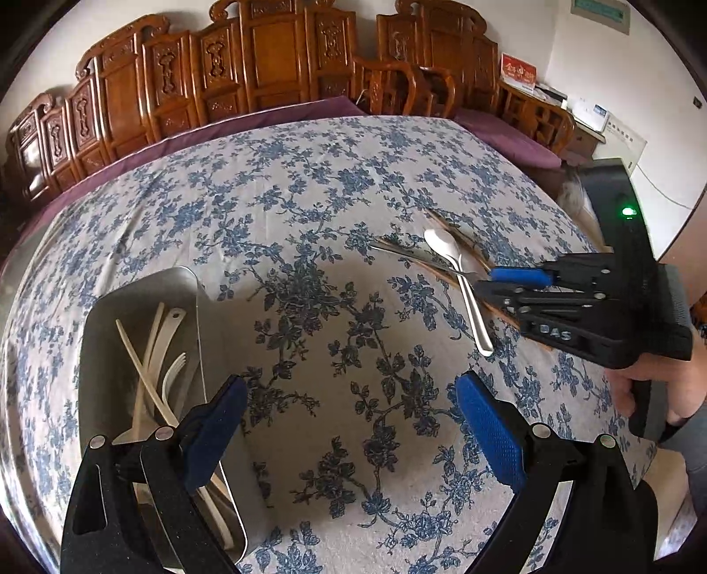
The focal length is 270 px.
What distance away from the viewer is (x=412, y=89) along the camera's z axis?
54.3 centimetres

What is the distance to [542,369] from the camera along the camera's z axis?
0.651ft

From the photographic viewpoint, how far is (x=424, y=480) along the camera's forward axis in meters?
0.152

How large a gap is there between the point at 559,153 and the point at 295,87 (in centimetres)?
120.5

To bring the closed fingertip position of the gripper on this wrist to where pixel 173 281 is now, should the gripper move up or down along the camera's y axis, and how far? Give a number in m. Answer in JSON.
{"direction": "up", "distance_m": 0.050}

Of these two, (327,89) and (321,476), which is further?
(327,89)

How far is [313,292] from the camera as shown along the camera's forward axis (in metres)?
0.237

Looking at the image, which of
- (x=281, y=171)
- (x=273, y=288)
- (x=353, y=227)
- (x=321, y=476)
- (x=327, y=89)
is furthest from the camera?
(x=327, y=89)

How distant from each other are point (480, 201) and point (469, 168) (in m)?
0.106

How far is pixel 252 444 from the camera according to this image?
162 mm

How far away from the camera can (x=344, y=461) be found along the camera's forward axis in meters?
0.159

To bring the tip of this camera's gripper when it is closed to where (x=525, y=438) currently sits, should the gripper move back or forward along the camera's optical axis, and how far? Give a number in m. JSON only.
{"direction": "back", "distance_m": 0.065}

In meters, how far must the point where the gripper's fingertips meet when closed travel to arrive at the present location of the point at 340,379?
0.068

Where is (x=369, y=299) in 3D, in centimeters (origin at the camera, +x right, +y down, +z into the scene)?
(1.4, -0.1, 23.4)

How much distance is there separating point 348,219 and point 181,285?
0.617 feet

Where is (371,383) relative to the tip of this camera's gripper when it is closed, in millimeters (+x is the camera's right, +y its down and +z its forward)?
(14, 26, 62)

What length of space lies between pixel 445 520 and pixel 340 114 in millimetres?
1064

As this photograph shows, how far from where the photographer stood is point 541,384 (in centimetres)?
19.0

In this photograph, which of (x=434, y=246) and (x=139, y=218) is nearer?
(x=434, y=246)

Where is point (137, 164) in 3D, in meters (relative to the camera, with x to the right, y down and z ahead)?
(-0.793, -0.503, 0.667)

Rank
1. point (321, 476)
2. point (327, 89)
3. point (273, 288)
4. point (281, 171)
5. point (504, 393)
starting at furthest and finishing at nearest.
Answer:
point (327, 89), point (281, 171), point (273, 288), point (504, 393), point (321, 476)

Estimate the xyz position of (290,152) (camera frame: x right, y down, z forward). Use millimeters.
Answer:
(-104, -246, 393)

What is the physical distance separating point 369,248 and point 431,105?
756 mm

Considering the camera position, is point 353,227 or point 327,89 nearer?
point 353,227

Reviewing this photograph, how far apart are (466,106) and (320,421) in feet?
5.014

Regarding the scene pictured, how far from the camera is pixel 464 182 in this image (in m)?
0.362

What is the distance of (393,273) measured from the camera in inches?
9.92
